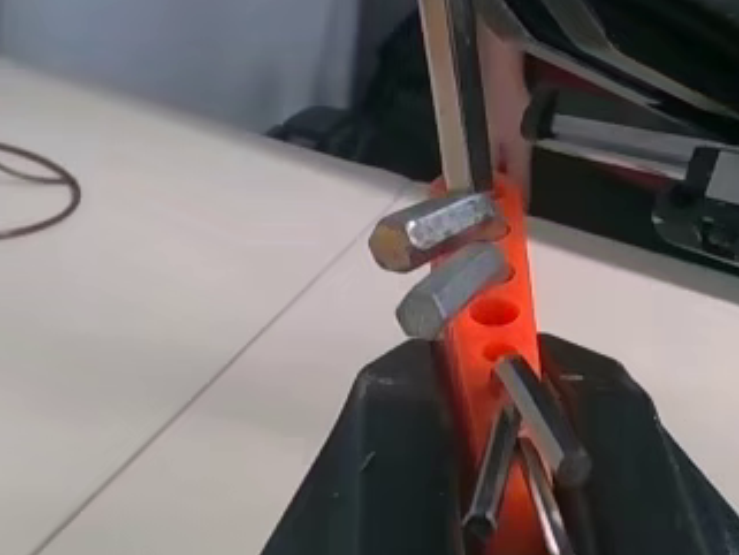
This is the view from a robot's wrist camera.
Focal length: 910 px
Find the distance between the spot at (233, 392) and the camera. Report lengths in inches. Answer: About 15.1 inches.
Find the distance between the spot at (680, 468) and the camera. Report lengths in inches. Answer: About 2.9 inches.
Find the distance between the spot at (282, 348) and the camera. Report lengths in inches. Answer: About 16.8 inches.
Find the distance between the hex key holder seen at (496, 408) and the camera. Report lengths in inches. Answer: About 3.1 inches.
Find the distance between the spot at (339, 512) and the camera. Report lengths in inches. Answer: About 2.6 inches.
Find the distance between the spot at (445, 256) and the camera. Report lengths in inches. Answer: About 3.5 inches.
